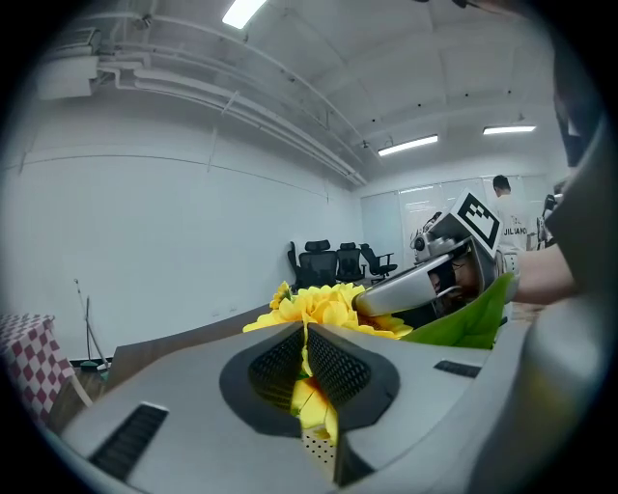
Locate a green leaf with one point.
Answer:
(473, 323)

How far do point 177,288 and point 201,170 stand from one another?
1.285m

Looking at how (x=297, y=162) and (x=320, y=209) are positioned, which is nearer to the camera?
(x=297, y=162)

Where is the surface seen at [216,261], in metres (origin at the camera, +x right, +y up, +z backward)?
(-1.002, -0.163, -1.444)

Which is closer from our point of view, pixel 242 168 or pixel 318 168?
pixel 242 168

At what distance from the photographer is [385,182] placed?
10.747 ft

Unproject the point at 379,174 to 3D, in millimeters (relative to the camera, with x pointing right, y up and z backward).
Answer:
(1841, 1906, -3346)

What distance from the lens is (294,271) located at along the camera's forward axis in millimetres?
2071

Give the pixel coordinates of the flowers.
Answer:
(324, 304)

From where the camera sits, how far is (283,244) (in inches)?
83.39

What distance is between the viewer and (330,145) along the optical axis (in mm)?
2894

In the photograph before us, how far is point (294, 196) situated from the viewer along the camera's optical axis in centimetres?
229.8

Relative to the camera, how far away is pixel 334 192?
319.0 centimetres

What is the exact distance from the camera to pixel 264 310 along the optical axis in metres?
0.678

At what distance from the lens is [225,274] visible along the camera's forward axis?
4.960 feet

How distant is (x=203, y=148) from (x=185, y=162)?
28.1 centimetres

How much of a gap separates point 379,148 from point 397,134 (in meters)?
0.580

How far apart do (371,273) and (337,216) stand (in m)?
1.472

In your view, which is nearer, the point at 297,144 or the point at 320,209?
the point at 297,144
